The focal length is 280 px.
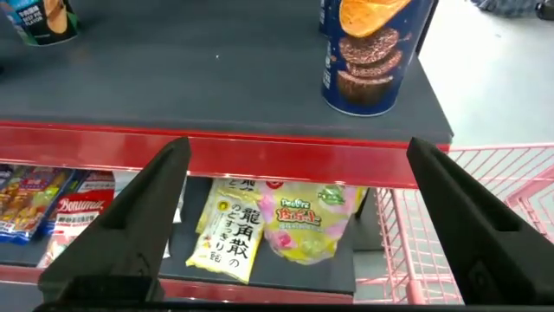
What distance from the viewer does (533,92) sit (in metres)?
1.862

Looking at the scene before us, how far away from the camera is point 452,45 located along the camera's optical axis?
2.203 meters

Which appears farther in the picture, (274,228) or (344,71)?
(274,228)

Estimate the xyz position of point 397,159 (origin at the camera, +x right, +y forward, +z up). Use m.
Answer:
(0.096, 0.223, -0.003)

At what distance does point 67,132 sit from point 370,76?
0.814 feet

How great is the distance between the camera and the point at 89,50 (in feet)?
1.059

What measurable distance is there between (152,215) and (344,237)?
60.2 centimetres

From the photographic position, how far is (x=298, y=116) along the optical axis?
0.763ft

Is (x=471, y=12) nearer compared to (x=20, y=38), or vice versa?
(x=20, y=38)

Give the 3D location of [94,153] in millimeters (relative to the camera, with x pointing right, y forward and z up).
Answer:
(-154, 240, 2)

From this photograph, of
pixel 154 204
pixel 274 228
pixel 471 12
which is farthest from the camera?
pixel 471 12

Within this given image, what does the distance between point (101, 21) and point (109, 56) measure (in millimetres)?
112

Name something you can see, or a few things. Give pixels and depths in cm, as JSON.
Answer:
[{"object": "yellow bag", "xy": [230, 230], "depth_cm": 60.9}, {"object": "pink bag", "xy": [308, 220], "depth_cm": 50.7}]

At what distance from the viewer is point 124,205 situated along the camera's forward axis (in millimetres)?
82

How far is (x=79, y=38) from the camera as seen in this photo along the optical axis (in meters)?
0.346

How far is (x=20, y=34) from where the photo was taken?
0.324 m

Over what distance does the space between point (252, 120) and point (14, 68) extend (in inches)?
10.88

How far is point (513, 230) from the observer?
76mm
